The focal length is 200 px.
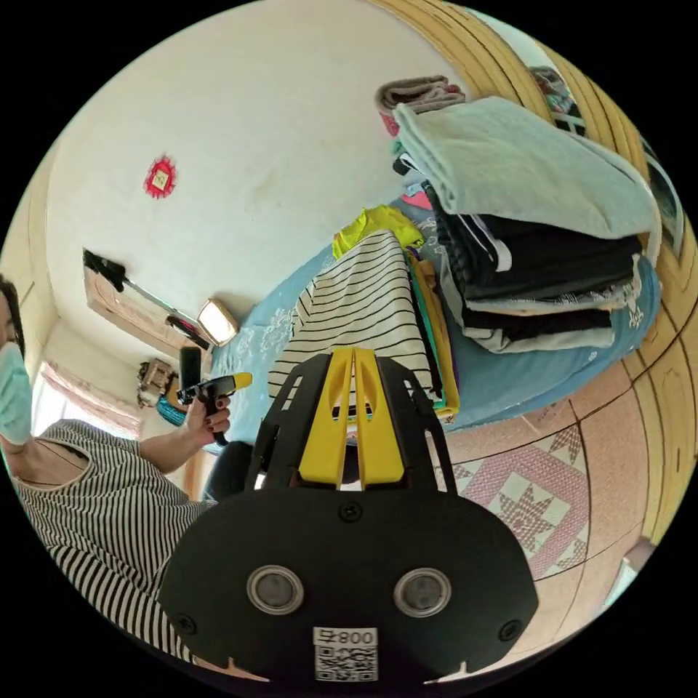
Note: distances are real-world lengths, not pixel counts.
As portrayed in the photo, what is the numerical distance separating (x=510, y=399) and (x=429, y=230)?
611 millimetres

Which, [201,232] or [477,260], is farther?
[201,232]

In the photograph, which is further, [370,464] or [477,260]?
[477,260]

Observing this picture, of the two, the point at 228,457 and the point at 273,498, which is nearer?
the point at 273,498

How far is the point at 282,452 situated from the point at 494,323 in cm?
36.4

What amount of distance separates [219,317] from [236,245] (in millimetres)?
658

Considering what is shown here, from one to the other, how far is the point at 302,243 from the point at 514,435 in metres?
1.453

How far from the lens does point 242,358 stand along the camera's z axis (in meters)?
1.198

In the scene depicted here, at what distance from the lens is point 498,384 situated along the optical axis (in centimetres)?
33.9

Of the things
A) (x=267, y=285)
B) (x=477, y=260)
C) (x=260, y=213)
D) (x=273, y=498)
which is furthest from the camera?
(x=267, y=285)

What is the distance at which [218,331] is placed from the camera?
1.545 m

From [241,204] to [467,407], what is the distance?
51.99 inches

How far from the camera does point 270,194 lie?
2.664 feet

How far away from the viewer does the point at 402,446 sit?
6.8 centimetres

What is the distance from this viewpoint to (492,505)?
583 millimetres

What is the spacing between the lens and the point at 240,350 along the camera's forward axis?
129.1cm

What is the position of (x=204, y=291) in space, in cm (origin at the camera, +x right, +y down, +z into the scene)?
(-113.1, -51.0, 130.2)

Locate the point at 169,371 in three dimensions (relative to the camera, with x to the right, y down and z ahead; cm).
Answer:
(-249.8, 20.3, 215.0)

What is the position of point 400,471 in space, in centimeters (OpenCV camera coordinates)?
(1.7, 3.8, 6.1)

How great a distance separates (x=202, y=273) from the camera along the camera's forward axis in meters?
1.168

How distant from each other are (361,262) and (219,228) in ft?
3.595

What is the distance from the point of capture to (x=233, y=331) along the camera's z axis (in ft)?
4.786

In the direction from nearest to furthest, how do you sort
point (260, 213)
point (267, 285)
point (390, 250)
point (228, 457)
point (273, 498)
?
point (273, 498) → point (390, 250) → point (228, 457) → point (260, 213) → point (267, 285)
